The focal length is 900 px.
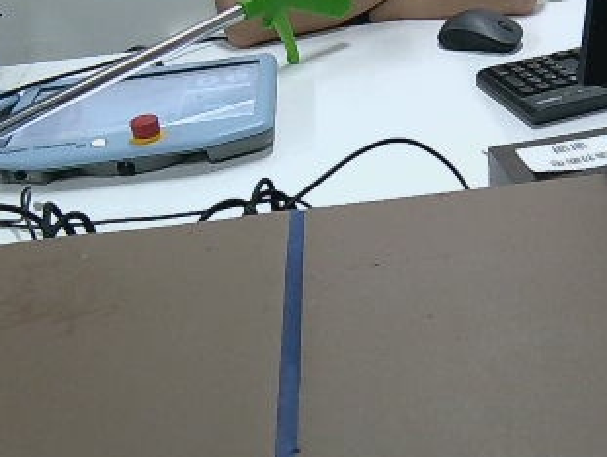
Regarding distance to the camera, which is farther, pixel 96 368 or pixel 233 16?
pixel 233 16

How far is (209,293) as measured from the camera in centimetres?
53.2

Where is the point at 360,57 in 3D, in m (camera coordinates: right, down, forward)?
(0.071, -0.213, 1.129)

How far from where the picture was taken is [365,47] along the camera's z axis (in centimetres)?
115.3

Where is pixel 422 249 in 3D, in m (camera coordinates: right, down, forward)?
(0.072, 0.012, 0.541)

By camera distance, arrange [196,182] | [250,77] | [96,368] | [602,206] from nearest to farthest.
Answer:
[96,368] < [602,206] < [196,182] < [250,77]

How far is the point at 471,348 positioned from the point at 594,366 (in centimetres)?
6.2

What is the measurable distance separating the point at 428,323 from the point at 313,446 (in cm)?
10.3

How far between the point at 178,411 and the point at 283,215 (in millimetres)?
187

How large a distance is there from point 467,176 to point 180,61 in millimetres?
470

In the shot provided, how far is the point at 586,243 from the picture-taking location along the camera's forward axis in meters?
0.522

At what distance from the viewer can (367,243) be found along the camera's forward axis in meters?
0.556

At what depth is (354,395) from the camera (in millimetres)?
438

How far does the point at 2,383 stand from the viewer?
48.6cm

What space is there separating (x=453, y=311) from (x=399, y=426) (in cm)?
9.2

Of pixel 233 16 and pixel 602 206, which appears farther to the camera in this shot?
pixel 233 16

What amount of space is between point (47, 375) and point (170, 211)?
0.371 m

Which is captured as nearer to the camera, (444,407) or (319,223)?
(444,407)

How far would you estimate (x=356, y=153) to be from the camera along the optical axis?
871mm

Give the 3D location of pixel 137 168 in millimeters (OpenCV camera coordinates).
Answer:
(-163, -59, 912)

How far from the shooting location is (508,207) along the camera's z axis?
0.569 meters

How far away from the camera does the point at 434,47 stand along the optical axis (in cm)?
112.2

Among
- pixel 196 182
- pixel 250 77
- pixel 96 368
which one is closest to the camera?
pixel 96 368
